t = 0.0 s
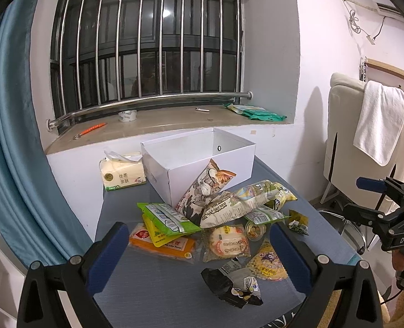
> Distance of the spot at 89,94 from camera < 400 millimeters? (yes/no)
no
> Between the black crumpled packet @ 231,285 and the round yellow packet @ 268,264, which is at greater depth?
The round yellow packet is more distant.
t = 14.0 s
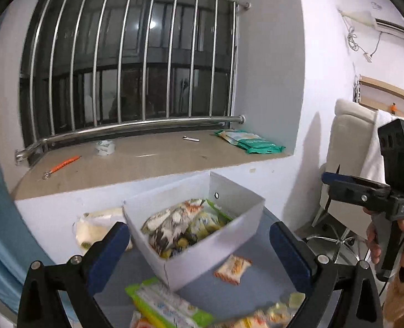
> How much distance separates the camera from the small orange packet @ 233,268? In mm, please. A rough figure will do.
The small orange packet @ 233,268 sits about 316 millimeters away.
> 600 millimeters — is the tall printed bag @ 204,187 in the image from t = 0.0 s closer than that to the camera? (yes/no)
yes
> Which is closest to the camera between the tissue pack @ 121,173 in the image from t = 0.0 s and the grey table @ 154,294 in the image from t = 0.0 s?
The grey table, it seems.
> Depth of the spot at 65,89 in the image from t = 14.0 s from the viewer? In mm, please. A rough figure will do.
593 millimeters from the camera.
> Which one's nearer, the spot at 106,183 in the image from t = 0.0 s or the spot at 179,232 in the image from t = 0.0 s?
Going with the spot at 179,232 in the image from t = 0.0 s.
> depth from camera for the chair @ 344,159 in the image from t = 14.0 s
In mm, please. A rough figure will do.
The camera is 570 millimeters from the chair @ 344,159 in the image from t = 14.0 s.
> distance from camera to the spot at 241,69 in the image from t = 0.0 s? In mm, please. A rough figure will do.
1126 millimeters or so.
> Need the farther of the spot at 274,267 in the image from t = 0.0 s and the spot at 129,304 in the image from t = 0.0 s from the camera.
I think the spot at 274,267 in the image from t = 0.0 s.
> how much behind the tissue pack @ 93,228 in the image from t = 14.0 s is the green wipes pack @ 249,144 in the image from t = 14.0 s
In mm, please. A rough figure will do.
Estimated 441 millimeters.
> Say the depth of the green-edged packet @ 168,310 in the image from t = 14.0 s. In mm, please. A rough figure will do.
About 198 millimeters.
